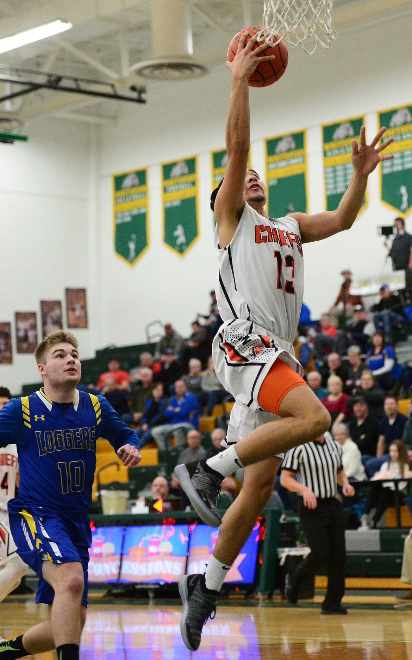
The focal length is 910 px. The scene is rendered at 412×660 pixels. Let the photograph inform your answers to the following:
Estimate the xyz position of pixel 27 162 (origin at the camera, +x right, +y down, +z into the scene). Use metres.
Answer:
(-5.05, -4.75, 25.83)

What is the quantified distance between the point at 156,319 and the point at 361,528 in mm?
14440

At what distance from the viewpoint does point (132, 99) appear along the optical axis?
2127 centimetres

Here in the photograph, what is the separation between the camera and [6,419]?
495cm

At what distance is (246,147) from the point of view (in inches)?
193

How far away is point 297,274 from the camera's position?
5164 millimetres

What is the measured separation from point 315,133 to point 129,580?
44.1 feet

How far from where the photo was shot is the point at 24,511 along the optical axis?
4910mm

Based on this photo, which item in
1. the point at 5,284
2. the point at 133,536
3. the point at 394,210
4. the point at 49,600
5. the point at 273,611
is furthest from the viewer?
the point at 5,284

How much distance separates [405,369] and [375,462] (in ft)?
9.71

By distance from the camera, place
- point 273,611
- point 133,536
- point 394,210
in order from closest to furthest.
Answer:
1. point 273,611
2. point 133,536
3. point 394,210

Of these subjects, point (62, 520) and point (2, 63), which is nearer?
point (62, 520)

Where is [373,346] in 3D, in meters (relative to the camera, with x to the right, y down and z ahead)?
(2.97, 0.30, 16.23)

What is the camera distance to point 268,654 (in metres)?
6.17

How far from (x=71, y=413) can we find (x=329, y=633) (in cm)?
342

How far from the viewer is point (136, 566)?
442 inches

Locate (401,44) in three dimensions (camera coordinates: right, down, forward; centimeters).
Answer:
(432, -630, 2011)

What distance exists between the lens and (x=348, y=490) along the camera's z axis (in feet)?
31.5

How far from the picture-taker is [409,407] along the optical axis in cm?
1264

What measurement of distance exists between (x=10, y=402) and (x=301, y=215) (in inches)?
81.7

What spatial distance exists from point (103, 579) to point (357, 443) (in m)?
4.18

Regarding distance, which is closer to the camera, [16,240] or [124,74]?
[124,74]

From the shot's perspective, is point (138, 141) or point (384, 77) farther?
point (138, 141)
